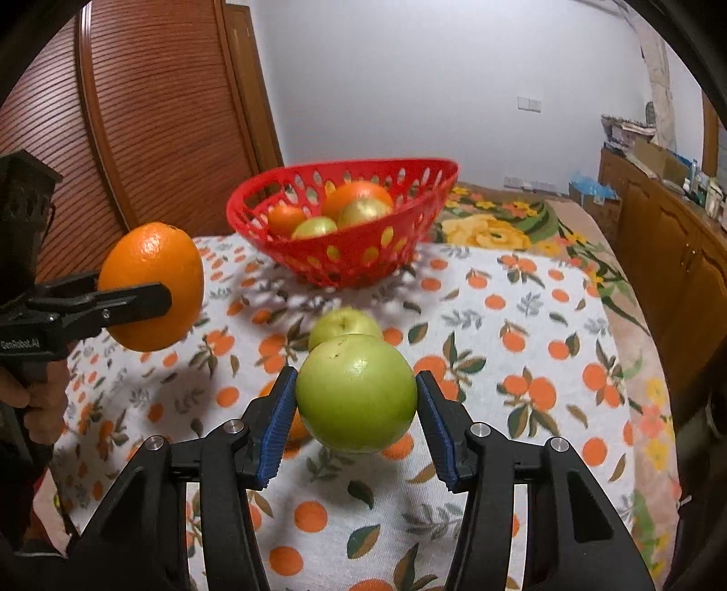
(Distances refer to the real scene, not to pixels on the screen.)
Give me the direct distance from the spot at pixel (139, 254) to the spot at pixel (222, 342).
~0.148 metres

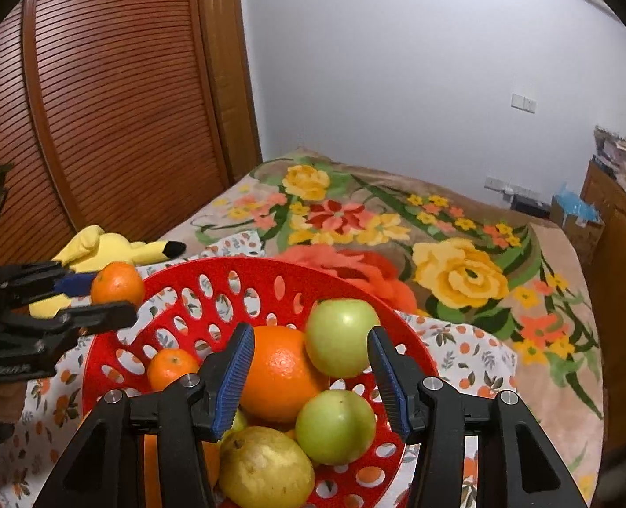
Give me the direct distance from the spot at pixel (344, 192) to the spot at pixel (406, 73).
~1.067 metres

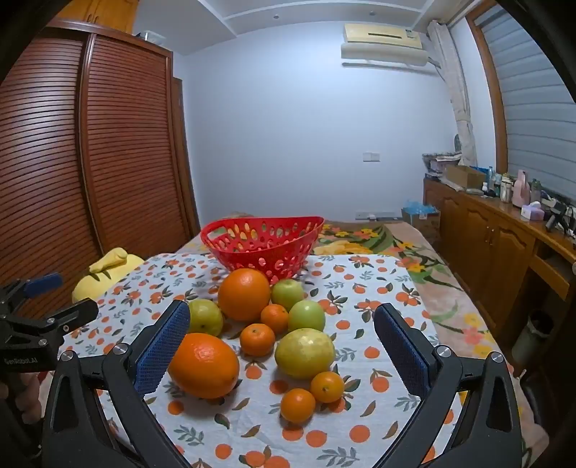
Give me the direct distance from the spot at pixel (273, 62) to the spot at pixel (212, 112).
~0.861 metres

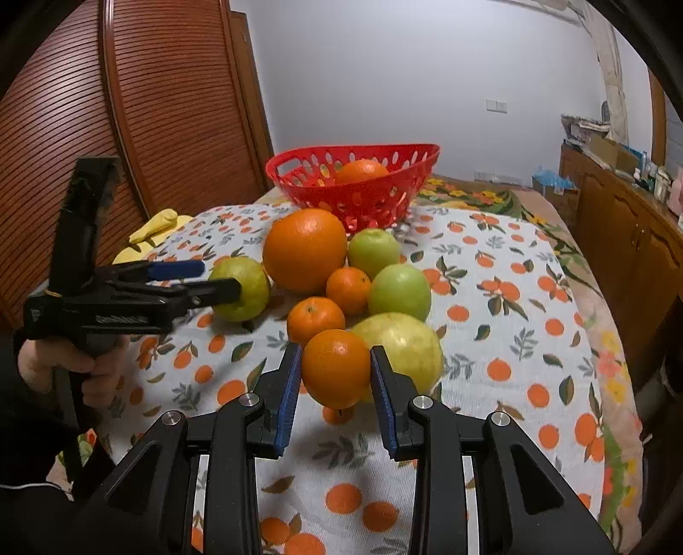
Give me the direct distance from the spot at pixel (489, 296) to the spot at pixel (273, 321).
~0.210 metres

